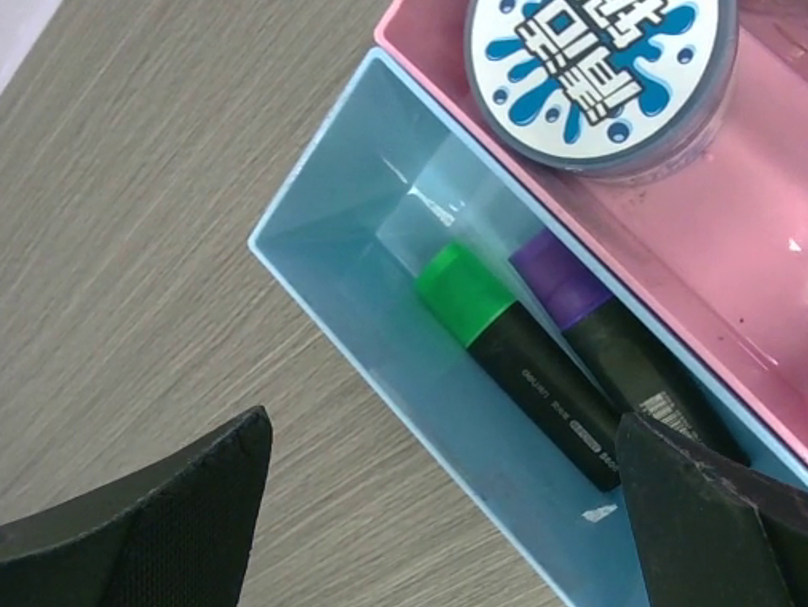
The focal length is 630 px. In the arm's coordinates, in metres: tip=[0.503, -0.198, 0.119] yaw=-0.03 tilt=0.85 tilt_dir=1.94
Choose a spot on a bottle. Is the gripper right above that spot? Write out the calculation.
Bottle: pixel (642, 377)
Going straight down, the gripper lands at: (542, 373)
Error right in the picture ≈ 0.035 m
Error up in the picture ≈ 0.001 m
Picture right, in the arm's axes = (cos(yaw), sin(yaw)) = (cos(-0.03), sin(-0.03)) = (1.000, -0.030)
Picture up, in the arm's axes = (-sin(yaw), cos(yaw)) = (0.030, 1.000)
Move = error right · picture right + error up · picture up = 0.035 · (1.000, -0.030) + 0.001 · (0.030, 1.000) = (0.035, 0.000) m
Goal = tip + move = (0.503, -0.198) + (0.035, 0.000) = (0.538, -0.198) m
Length of the move = √(0.035² + 0.000²) = 0.035 m
Lined up (within 0.02 m)? 0.035 ≥ 0.02, so no
